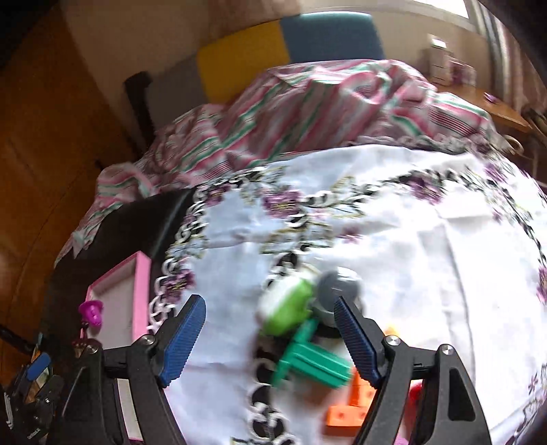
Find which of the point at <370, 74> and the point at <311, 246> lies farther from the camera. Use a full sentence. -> Between the point at <311, 246> and the point at <370, 74>, the one that lies farther from the camera is the point at <370, 74>.
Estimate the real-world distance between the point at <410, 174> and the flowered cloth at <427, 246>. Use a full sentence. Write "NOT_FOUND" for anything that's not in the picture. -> As the crow flies, the point at <410, 174> to the flowered cloth at <427, 246> is 135 mm.
